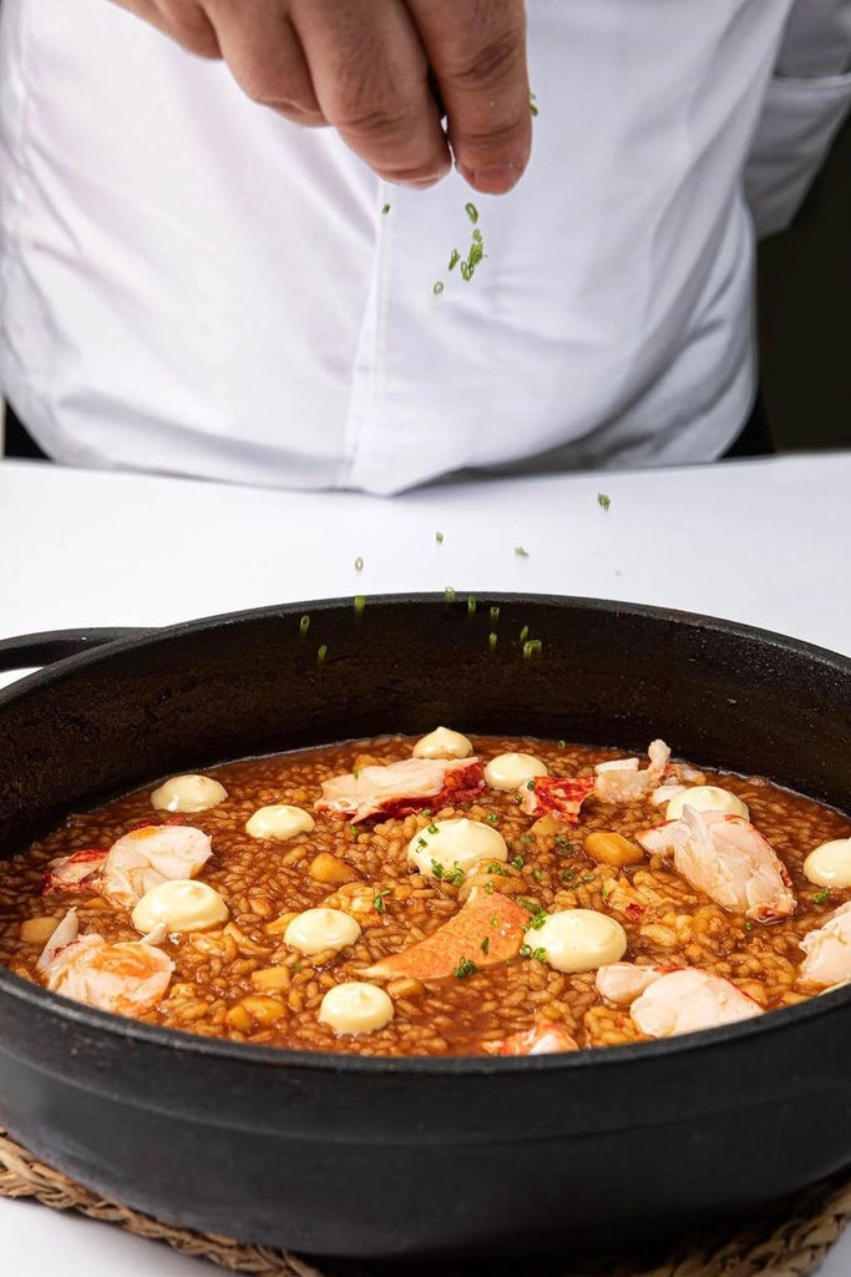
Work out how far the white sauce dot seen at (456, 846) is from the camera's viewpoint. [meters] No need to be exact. 0.85
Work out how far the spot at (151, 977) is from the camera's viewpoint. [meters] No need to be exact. 0.77
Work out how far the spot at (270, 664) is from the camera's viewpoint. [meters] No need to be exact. 0.93
